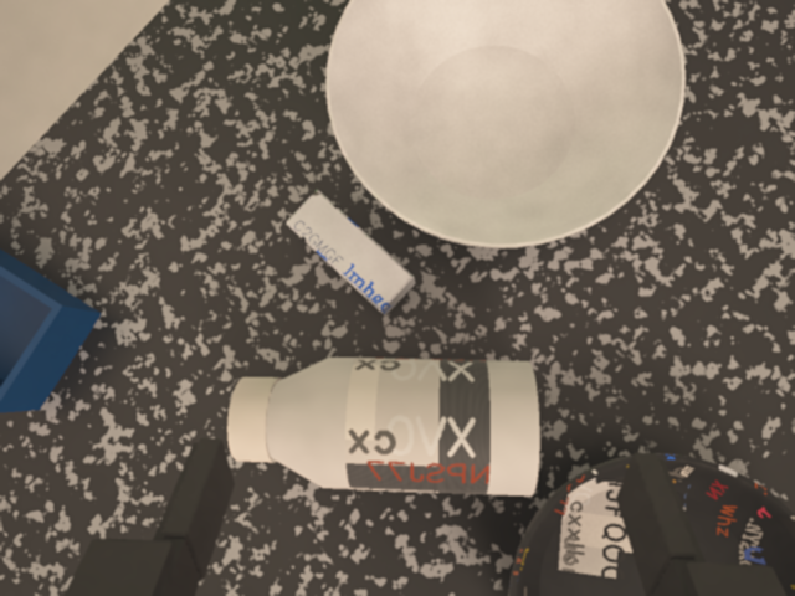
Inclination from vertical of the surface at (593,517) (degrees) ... 90
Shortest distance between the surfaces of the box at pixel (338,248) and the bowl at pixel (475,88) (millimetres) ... 18
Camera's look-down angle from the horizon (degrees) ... 81
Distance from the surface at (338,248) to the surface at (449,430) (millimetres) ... 83
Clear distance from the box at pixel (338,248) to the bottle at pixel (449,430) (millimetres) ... 18
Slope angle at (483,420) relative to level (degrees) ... 8
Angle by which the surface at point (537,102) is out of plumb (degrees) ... 90
